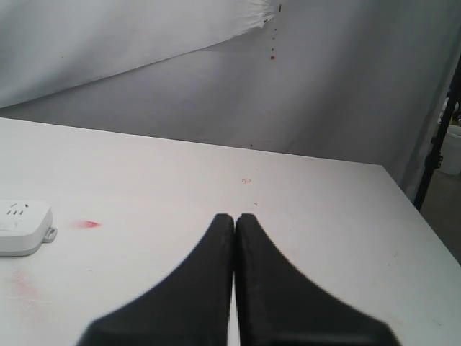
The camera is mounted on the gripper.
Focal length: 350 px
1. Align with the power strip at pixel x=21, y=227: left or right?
left
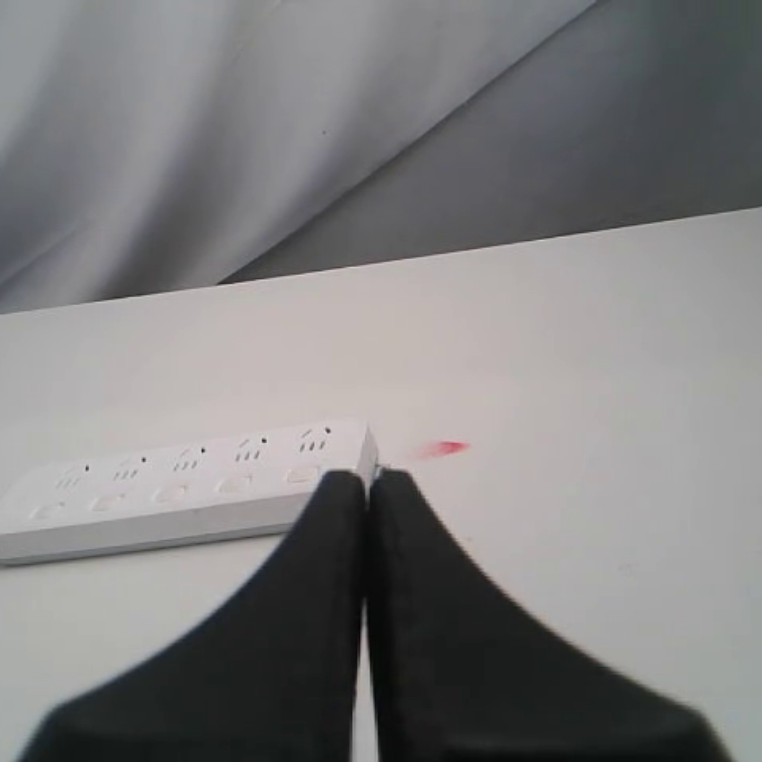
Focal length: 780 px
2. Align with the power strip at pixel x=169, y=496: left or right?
left
